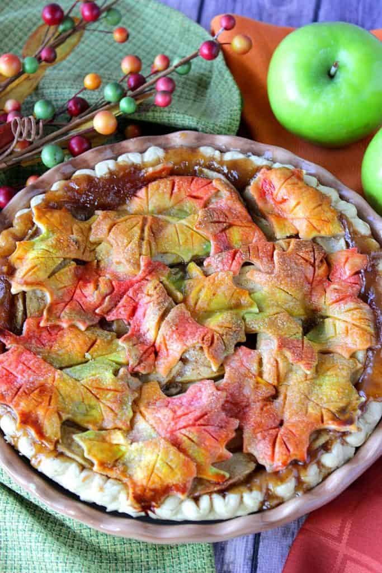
> Report the depth value at the yellow-tinted pastry leaf at (140, 465).
About 53.1 centimetres.
